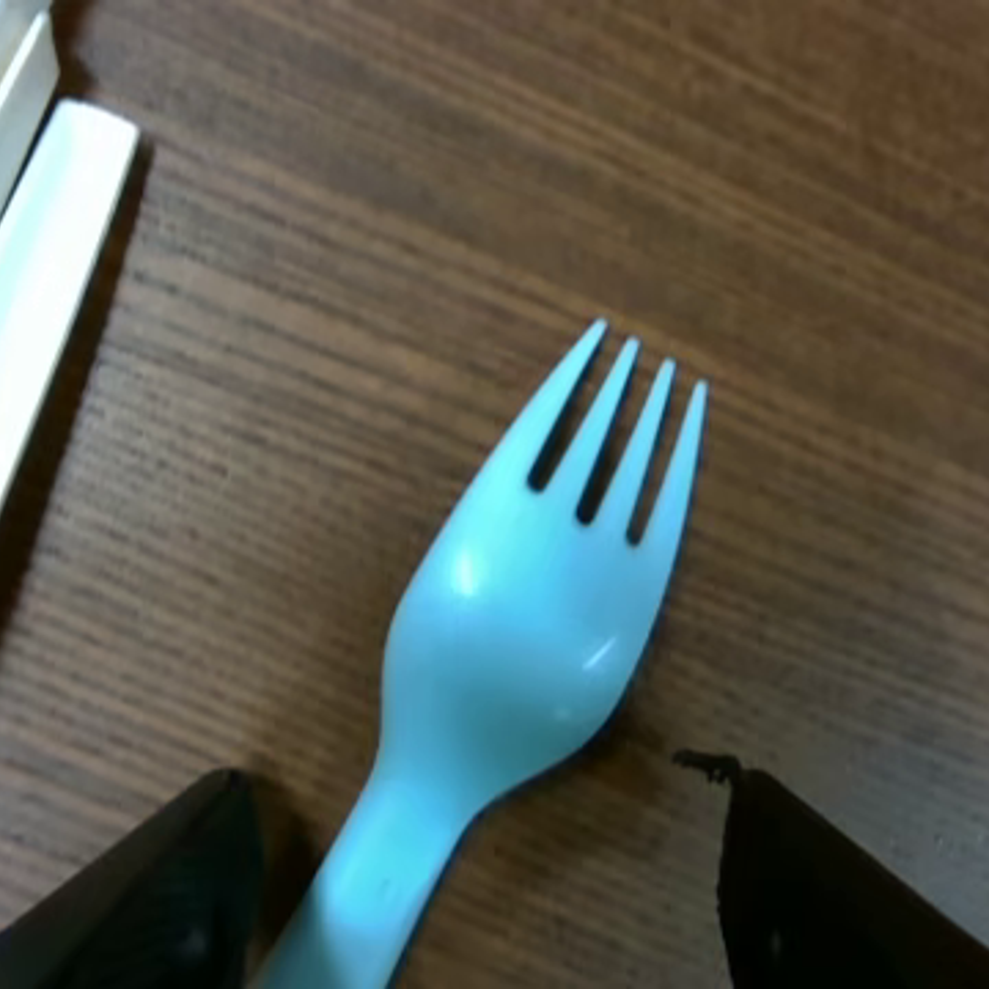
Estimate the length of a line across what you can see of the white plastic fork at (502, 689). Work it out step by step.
Real span ≈ 2.6 cm
Edge pixels: (391, 634), (592, 735)
Apparent span = √((592 − 391)² + (735 − 634)²) = 225 px
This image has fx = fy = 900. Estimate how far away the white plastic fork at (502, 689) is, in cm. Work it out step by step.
Depth = focal length × real span ÷ apparent span = 900 × 2.6 ÷ 225 = 10.4 cm
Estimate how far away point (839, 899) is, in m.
0.065
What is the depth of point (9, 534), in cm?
9.7
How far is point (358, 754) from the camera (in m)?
0.102
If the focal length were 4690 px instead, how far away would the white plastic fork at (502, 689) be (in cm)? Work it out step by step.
Depth = focal length × real span ÷ apparent span = 4690 × 2.6 ÷ 225 = 54.2 cm
